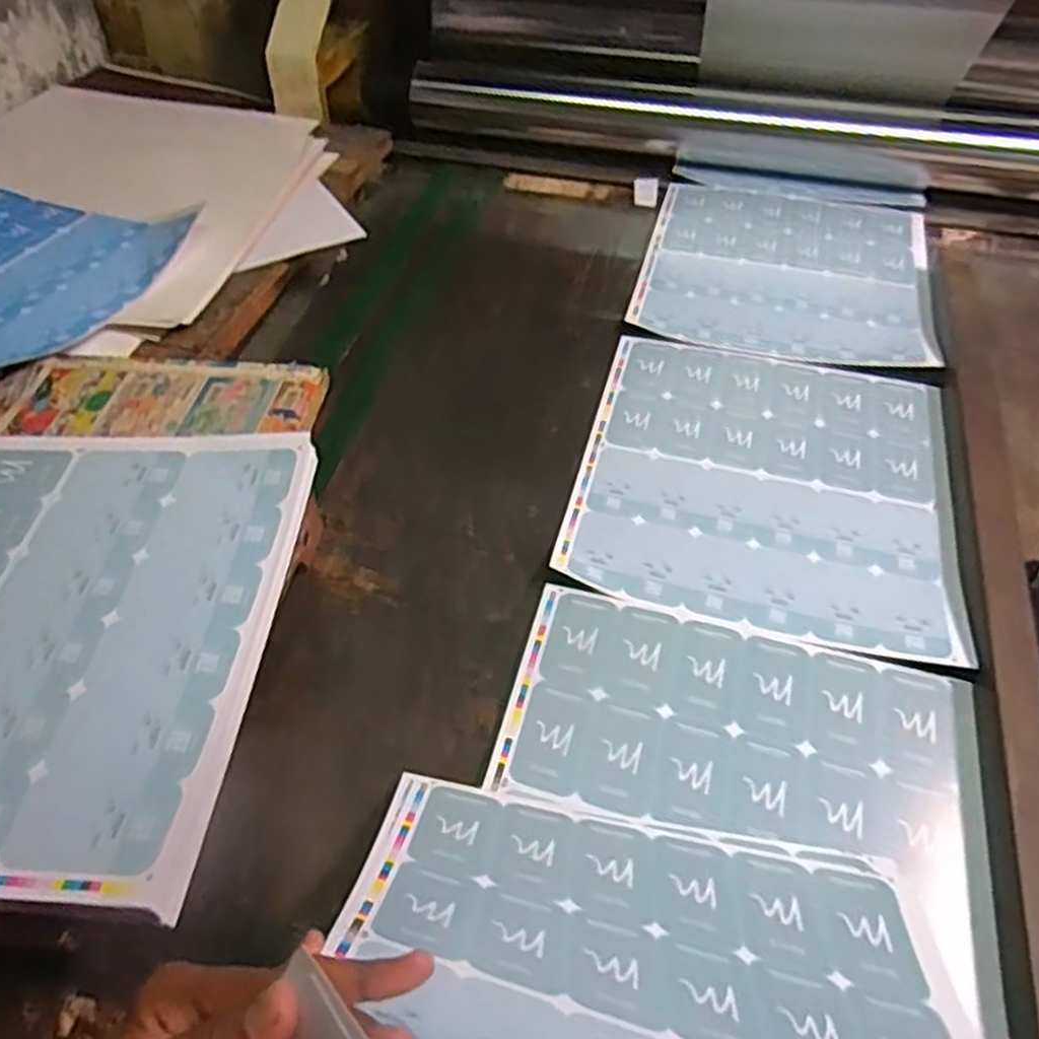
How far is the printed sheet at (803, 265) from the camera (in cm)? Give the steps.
Edges: (626, 313), (943, 359)
Actual size ≈ 42.4 cm
Apparent size = √((943 − 626)² + (359 − 313)²) = 320 px
Focal length ≈ 810 px
Depth = focal length × actual size ÷ apparent size = 810 × 42.4 ÷ 320 = 107.3 cm
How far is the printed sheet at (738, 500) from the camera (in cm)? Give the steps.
Edges: (553, 549), (967, 615)
Actual size ≈ 42.9 cm
Apparent size = √((967 − 553)² + (615 − 549)²) = 419 px
Depth = focal length × actual size ÷ apparent size = 810 × 42.9 ÷ 419 = 82.9 cm
